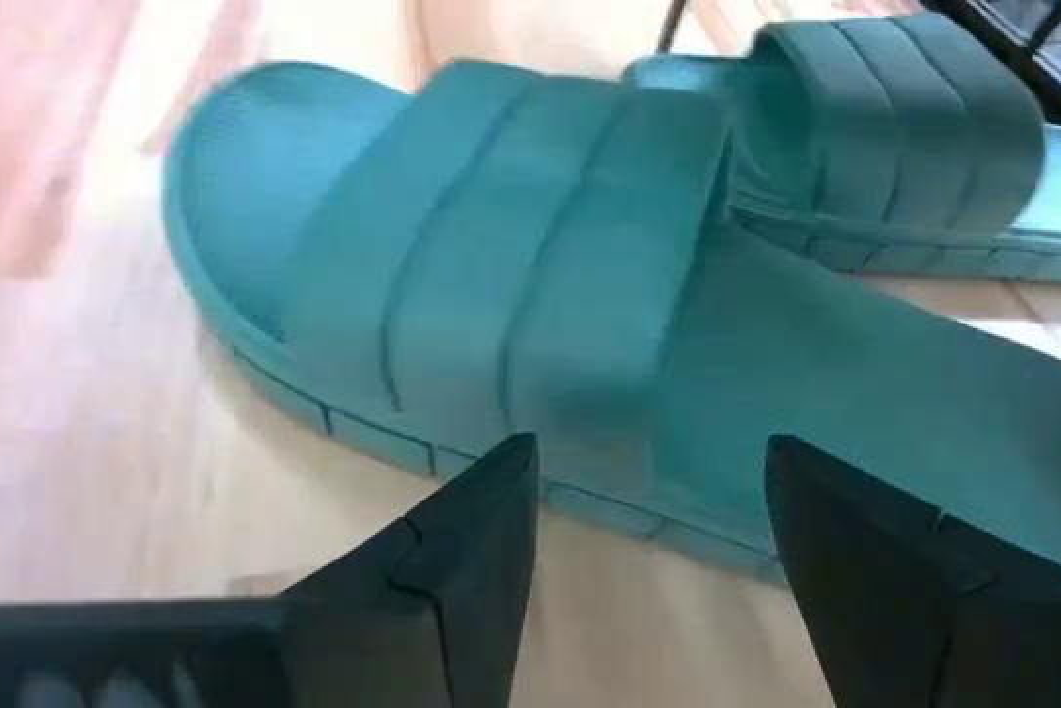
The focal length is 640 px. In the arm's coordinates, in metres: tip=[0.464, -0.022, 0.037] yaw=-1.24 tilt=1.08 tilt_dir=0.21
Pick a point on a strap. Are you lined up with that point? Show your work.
Strap: at (928, 148)
Going straight down, the gripper lands at: (609, 564)
Error right in the image ~ 0.093 m
Error up in the image ~ 0.125 m
Image right, in the arm's axes = (cos(yaw), sin(yaw)) = (cos(-1.24), sin(-1.24)) = (0.325, -0.946)
Image up, in the arm's axes = (-sin(yaw), cos(yaw)) = (0.946, 0.325)
Move = error right * image right + error up * image up = 0.093 * (0.325, -0.946) + 0.125 * (0.946, 0.325) = (0.148, -0.047) m
Target = tip + move = (0.464, -0.022) + (0.148, -0.047) = (0.612, -0.069) m
Distance to move = sqrt(0.148**2 + (-0.047)**2) = 0.155 m
Lined up (within 0.02 m)? 0.155 >= 0.02, so no
